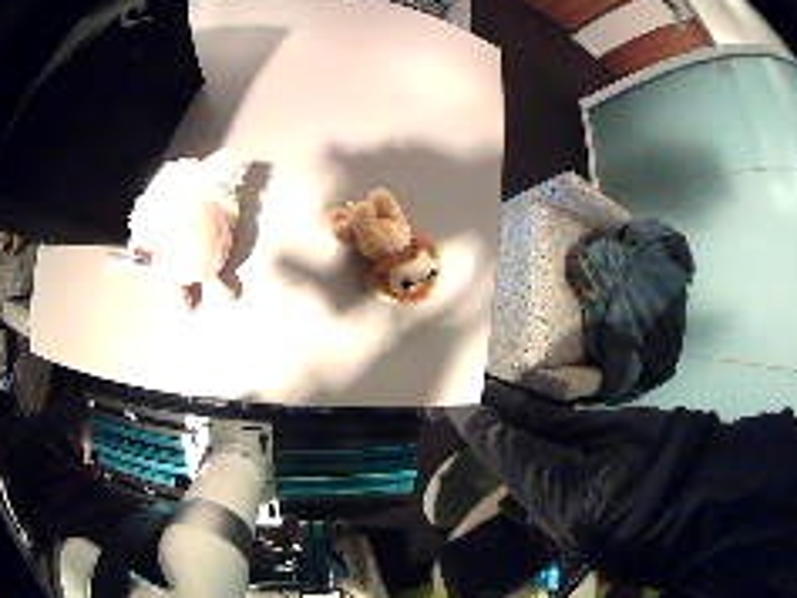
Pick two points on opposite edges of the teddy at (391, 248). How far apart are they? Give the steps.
Actual span ≈ 13.0 cm
Edge pixels: (358, 202), (425, 295)
Span in the image = √((425 − 358)² + (295 − 202)²) = 115 px
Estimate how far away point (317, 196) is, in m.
0.281
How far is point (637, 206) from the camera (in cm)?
138.5
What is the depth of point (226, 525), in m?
0.165
